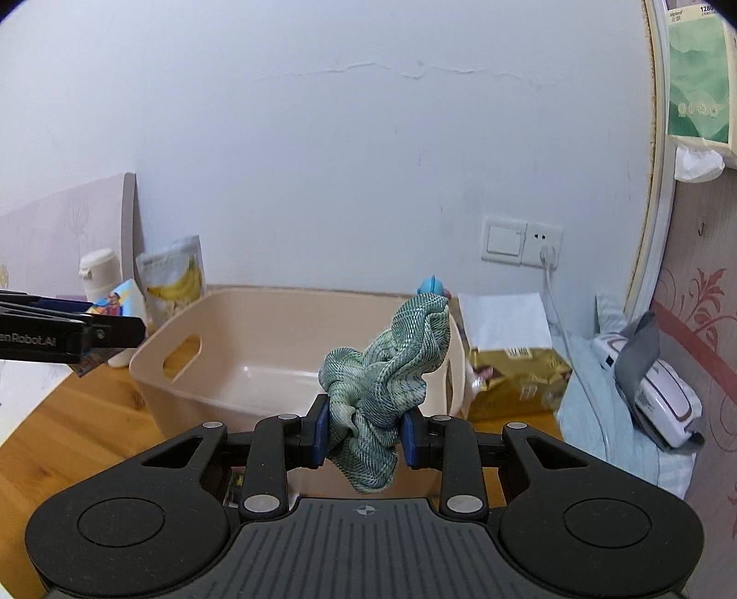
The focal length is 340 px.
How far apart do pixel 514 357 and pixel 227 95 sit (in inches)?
26.75

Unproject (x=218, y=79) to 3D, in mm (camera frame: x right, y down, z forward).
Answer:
(-293, -488, 511)

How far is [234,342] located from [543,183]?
0.601m

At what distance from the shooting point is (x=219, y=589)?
0.034 m

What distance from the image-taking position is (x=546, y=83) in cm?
45.8

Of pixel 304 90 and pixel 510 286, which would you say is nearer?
pixel 304 90

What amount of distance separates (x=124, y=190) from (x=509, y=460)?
0.841 meters

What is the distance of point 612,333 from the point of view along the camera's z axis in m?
0.513

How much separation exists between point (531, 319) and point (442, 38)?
512 mm

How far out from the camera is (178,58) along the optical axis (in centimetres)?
48.2

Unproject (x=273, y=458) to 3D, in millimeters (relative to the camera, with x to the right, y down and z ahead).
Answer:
(-21, 31, 74)

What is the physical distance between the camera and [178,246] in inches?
19.61

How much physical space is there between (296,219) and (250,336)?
311mm

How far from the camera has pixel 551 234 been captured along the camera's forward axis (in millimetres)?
595

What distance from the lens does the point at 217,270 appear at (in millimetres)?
710

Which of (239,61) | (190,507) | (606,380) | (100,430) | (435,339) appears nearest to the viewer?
(190,507)

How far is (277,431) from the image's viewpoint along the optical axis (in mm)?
88

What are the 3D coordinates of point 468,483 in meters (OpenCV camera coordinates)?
(0.021, 0.033, 0.064)

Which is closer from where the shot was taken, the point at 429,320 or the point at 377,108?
the point at 429,320

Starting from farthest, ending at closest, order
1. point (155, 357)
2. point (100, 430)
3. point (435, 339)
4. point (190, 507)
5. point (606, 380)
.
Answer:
point (606, 380) > point (100, 430) > point (155, 357) > point (435, 339) > point (190, 507)

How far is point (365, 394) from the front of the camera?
0.122 metres

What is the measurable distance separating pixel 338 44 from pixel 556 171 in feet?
1.551

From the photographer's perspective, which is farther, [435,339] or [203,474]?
[435,339]
